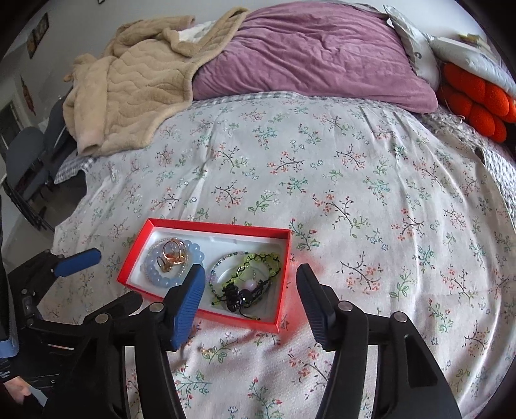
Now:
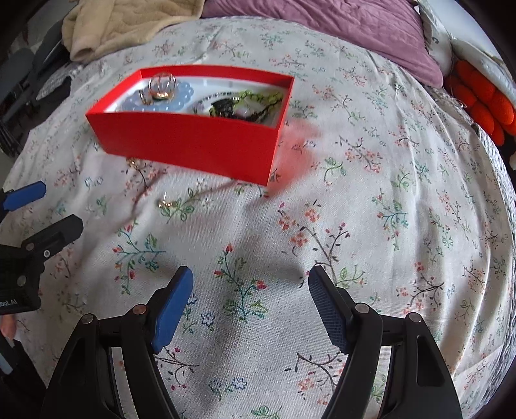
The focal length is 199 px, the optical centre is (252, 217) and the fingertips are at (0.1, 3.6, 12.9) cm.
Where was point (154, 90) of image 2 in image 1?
[169, 252]
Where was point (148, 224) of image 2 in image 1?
[195, 364]
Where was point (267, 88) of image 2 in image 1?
[268, 244]
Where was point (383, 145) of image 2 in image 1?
[386, 249]
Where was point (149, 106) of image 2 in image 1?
[169, 273]
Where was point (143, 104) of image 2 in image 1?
[162, 270]
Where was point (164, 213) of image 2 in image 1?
[205, 356]
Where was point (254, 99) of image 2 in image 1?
[258, 260]
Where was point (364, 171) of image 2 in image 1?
[363, 295]
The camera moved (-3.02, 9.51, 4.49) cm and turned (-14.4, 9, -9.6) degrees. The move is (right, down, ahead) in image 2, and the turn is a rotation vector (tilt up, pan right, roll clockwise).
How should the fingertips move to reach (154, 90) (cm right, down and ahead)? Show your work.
In image 1: (169, 252)
Lens distortion: too large to triangulate
Depth ≈ 14.9 cm
Right of the camera ≈ -9.7 cm
Down from the camera ≈ -12.7 cm
Offset = (right, down, depth) - fingertips = (-9.7, -12.7, 14.9) - (0.1, 3.6, 12.9) = (-9.8, -16.3, 2.0) cm
Between the fingers? no
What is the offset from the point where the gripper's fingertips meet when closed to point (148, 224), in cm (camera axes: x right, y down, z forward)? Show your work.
In image 1: (195, 364)
Lens distortion: too large to triangulate
Depth ≈ 13.8 cm
Right of the camera ≈ -8.0 cm
Down from the camera ≈ 0.5 cm
Offset = (right, down, depth) - fingertips = (-8.0, 0.5, 13.8) - (0.1, 3.6, 12.9) = (-8.1, -3.1, 0.9) cm
Between the fingers? no
